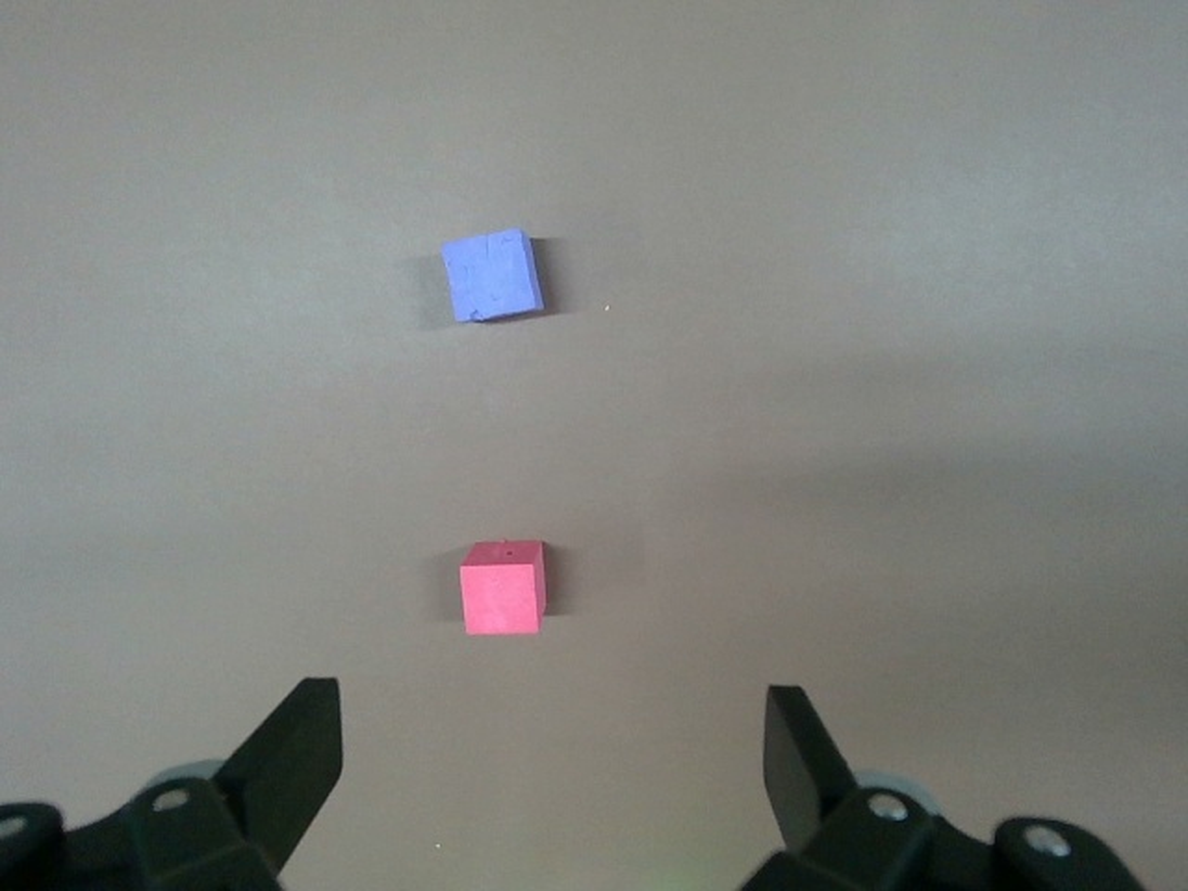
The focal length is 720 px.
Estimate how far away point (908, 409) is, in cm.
59.5
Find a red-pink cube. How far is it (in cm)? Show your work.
Location: (500, 589)
Edges: (501, 540), (505, 635)
Size in the image = √((505 − 501)² + (635 − 540)²) = 95 px
Physical size ≈ 8.1 cm
Distance = focal length × physical size ÷ size in the image = 720 × 8.1 ÷ 95 = 61.4 cm
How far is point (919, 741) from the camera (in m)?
0.652
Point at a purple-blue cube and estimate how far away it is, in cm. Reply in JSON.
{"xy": [492, 279], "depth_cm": 53.2}
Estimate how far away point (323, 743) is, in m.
0.144
